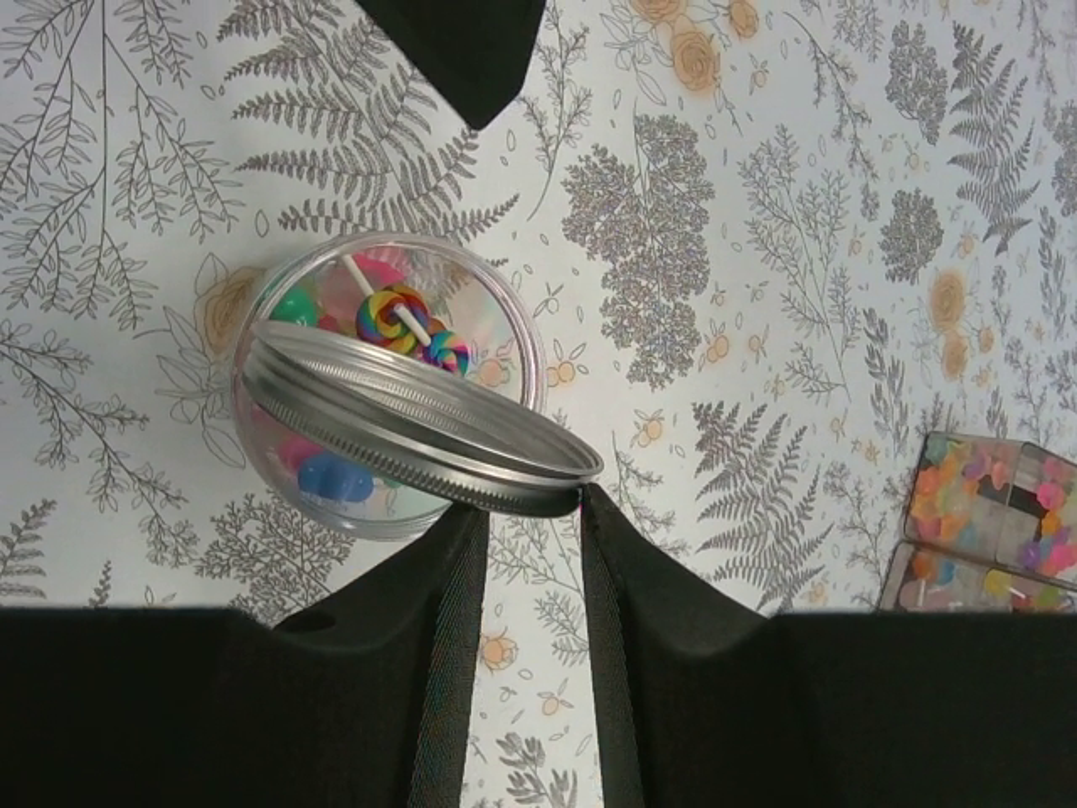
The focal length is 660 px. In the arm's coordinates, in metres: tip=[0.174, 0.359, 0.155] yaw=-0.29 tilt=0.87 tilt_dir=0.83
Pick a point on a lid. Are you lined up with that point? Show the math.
Lid: at (431, 430)
Where the gripper would land if lowered straight down: (532, 496)
Gap right in the image: about -0.026 m
Gap up in the image: about 0.018 m
Image right, in the arm's axes = (cos(yaw), sin(yaw)) = (cos(-0.29), sin(-0.29)) = (0.958, -0.286)
Image up, in the arm's axes = (-sin(yaw), cos(yaw)) = (0.286, 0.958)
Move = gap right * image right + gap up * image up = -0.026 * (0.958, -0.286) + 0.018 * (0.286, 0.958) = (-0.020, 0.025) m
Target = tip + move = (0.174, 0.359) + (-0.020, 0.025) = (0.154, 0.384) m
Distance to move = sqrt((-0.020)^2 + 0.025^2) = 0.032 m
Lined up (within 0.02 m)? 0.032 >= 0.02, so no
